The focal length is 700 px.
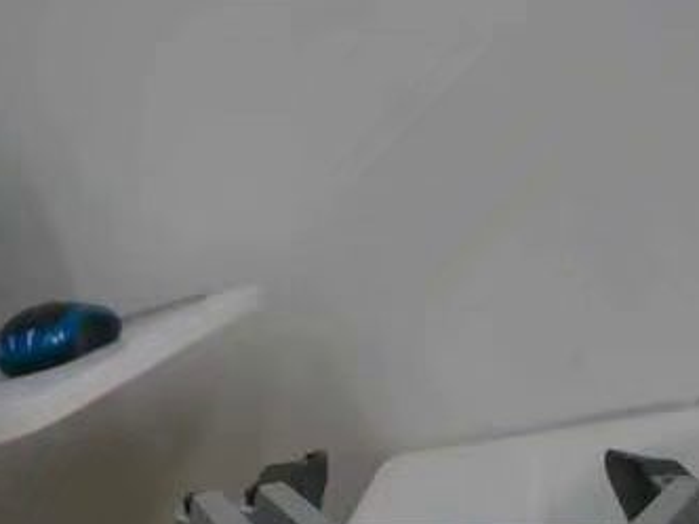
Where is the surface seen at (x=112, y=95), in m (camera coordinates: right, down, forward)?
(-0.255, -0.180, 0.802)

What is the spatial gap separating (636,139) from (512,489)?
33.4 cm

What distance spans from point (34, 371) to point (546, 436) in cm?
45.1

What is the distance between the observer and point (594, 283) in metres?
0.652

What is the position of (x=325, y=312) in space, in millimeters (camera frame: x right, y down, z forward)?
(-24, 55, 751)

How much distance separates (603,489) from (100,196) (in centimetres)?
62.1

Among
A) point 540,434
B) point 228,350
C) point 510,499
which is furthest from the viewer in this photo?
point 228,350

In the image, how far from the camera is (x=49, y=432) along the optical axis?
898mm

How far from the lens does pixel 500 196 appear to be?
26.45 inches

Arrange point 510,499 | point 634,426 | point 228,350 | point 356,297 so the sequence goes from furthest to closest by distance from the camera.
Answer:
point 228,350, point 356,297, point 634,426, point 510,499

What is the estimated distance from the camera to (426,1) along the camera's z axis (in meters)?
0.672

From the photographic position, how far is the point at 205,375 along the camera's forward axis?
2.659ft

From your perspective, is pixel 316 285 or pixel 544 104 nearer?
pixel 544 104

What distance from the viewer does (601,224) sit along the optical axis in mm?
643

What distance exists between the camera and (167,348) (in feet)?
1.606

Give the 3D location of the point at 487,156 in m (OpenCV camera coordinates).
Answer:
(0.135, -0.101, 0.671)

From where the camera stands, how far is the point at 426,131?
0.688m

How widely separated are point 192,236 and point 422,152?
27.5cm

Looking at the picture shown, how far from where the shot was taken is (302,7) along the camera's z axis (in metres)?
0.716

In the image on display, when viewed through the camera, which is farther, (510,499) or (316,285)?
(316,285)

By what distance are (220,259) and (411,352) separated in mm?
235

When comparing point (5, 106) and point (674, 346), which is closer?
point (674, 346)

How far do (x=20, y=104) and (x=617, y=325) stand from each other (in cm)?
70.4
